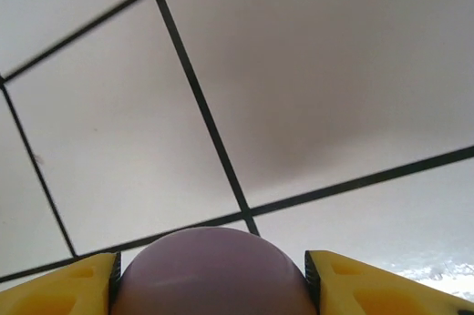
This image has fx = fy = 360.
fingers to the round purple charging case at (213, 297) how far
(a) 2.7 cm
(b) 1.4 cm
b
